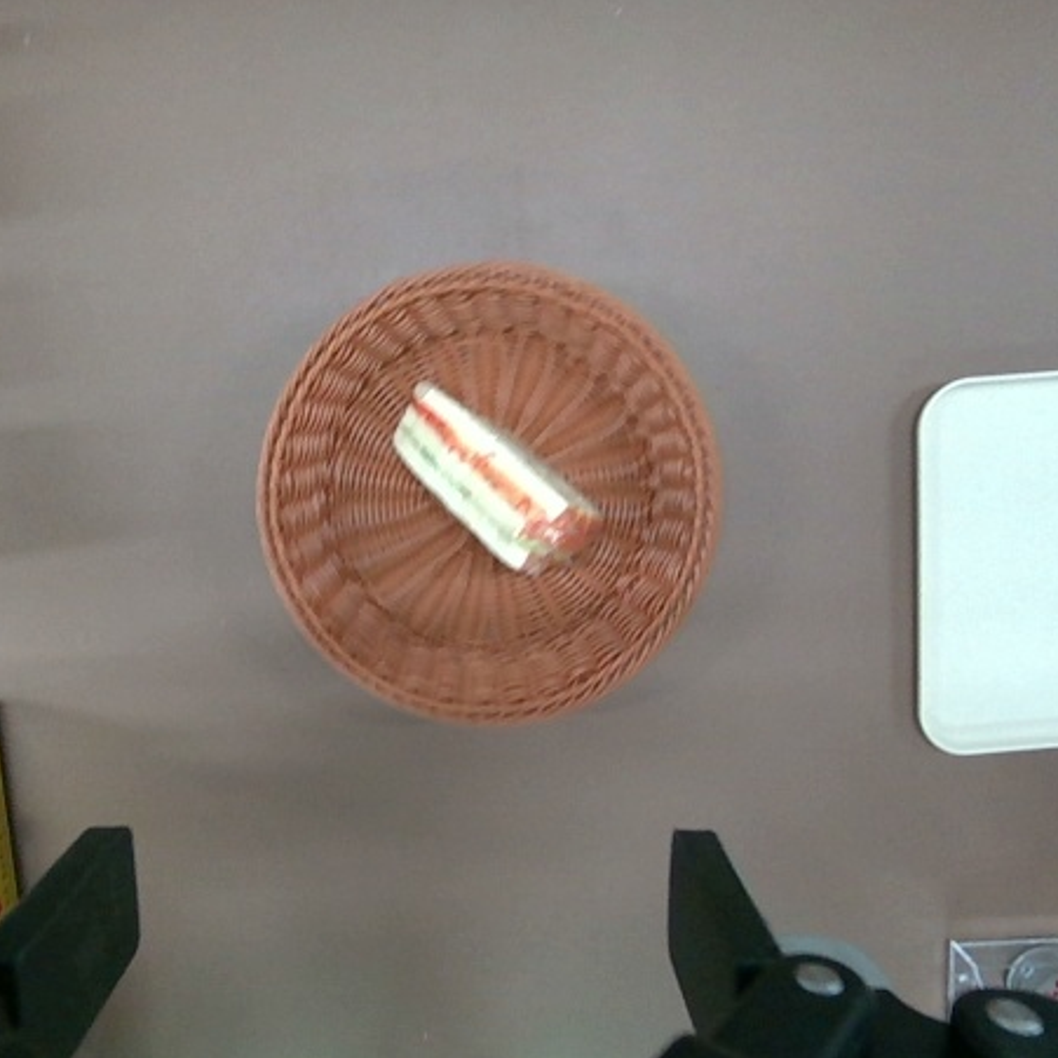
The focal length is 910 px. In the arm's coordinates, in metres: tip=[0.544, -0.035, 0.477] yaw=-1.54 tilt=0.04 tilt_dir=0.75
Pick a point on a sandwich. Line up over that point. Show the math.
Sandwich: pixel (493, 475)
Going straight down, the gripper lands at: (474, 536)
Offset right in the picture ≈ 0.014 m
Offset up in the picture ≈ 0.047 m
Picture right, in the arm's axes = (cos(yaw), sin(yaw)) = (cos(-1.54), sin(-1.54)) = (0.031, -1.000)
Picture up, in the arm's axes = (-sin(yaw), cos(yaw)) = (1.000, 0.031)
Move = offset right × picture right + offset up × picture up = 0.014 × (0.031, -1.000) + 0.047 × (1.000, 0.031) = (0.047, -0.013) m
Goal = tip + move = (0.544, -0.035) + (0.047, -0.013) = (0.591, -0.048) m
Length of the move = √(0.047² + (-0.013)²) = 0.049 m
Lined up already (within 0.02 m)? 0.049 ≥ 0.02, so no
